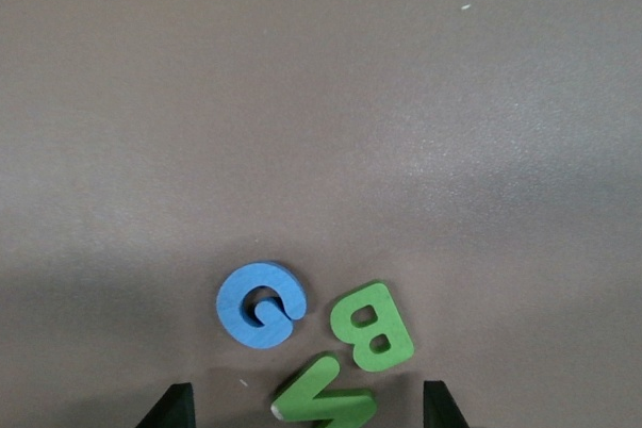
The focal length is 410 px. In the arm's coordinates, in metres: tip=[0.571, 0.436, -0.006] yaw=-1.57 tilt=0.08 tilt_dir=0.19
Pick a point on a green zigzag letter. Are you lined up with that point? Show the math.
Green zigzag letter: pixel (344, 410)
Spot straight below the gripper: (308, 391)
Gap right in the image ≈ 0.014 m
Gap up in the image ≈ -0.003 m
Image right, in the arm's axes = (cos(yaw), sin(yaw)) = (cos(-1.57), sin(-1.57)) = (0.001, -1.000)
Image up, in the arm's axes = (-sin(yaw), cos(yaw)) = (1.000, 0.001)
Move = gap right × image right + gap up × image up = 0.014 × (0.001, -1.000) + (-0.003) × (1.000, 0.001) = (-0.003, -0.014) m
New position = tip + move = (0.571, 0.436) + (-0.003, -0.014) = (0.568, 0.422) m
Distance to move = √((-0.003)² + (-0.014)²) = 0.014 m
Lined up (within 0.02 m)? 0.014 < 0.02, so yes
